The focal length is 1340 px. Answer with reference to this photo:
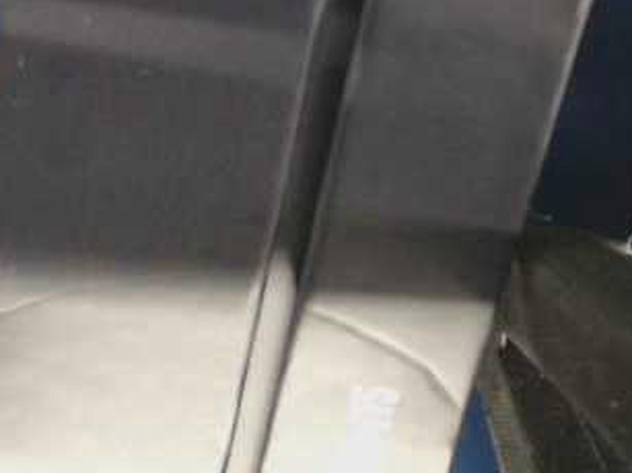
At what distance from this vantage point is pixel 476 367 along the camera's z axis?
0.466 ft

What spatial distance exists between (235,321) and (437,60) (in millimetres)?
34

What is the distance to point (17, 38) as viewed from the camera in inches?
4.93

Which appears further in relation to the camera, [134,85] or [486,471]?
[486,471]

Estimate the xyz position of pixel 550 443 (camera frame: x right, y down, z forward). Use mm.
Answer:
(22, 20, 132)

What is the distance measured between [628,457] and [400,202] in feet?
0.112

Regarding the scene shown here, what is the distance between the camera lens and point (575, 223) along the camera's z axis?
7.84 inches

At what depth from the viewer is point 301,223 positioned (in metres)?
0.136

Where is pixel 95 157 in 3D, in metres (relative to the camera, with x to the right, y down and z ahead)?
(-0.022, -0.008, 0.131)

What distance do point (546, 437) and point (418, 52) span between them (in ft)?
0.128

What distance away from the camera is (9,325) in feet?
0.456

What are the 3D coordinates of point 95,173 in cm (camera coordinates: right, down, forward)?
(-2.2, -0.6, 13.1)

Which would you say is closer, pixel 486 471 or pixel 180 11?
pixel 180 11

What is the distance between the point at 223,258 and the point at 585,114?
0.088 metres

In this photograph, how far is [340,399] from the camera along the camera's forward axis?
14.3cm

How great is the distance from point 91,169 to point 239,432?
3.5cm

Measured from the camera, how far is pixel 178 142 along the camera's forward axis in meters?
0.130

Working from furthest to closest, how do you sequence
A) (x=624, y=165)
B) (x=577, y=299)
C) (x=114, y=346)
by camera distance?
(x=624, y=165), (x=114, y=346), (x=577, y=299)

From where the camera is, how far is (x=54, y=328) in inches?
5.48

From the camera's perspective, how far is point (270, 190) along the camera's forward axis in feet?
0.432

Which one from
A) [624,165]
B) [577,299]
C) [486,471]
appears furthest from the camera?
[486,471]

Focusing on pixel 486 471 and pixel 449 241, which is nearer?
pixel 449 241
